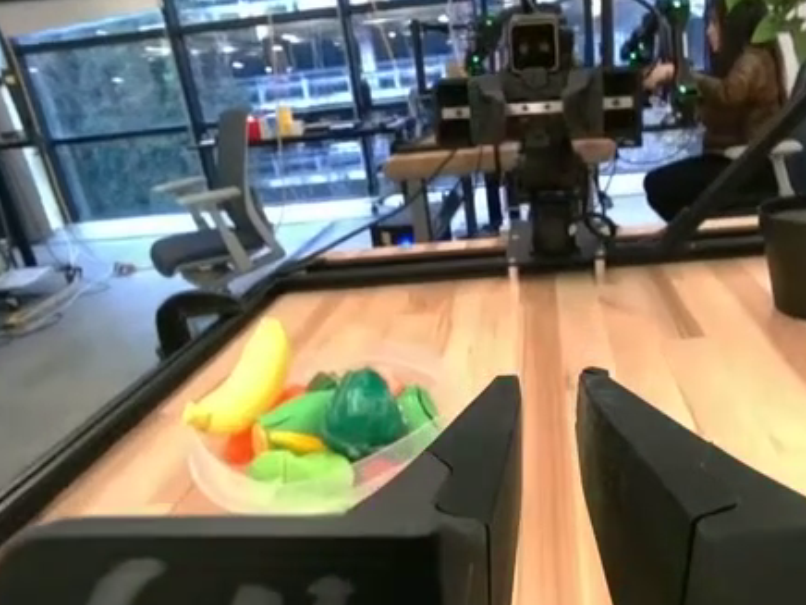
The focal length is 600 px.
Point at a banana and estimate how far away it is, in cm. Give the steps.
Position in the image: (230, 407)
Opposite edges: (206, 432), (287, 337)
Apparent size = √((287 - 206)² + (432 - 337)²) = 125 px
True size ≈ 8.4 cm
Distance from the camera = focal length · true size / apparent size = 600 · 8.4 / 125 = 40.3 cm
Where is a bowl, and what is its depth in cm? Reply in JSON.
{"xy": [243, 494], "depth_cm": 32.5}
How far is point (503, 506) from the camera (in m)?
0.069
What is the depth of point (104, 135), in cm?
451.6
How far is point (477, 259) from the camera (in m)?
0.791
